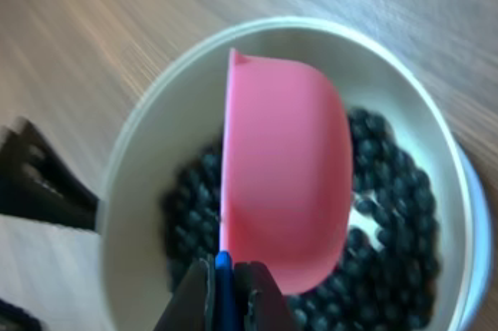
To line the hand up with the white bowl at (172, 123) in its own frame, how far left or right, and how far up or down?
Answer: 3.1 centimetres left / 3.3 centimetres down.
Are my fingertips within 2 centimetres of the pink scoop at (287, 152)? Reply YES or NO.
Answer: NO.
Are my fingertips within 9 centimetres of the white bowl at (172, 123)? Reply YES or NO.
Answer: NO.
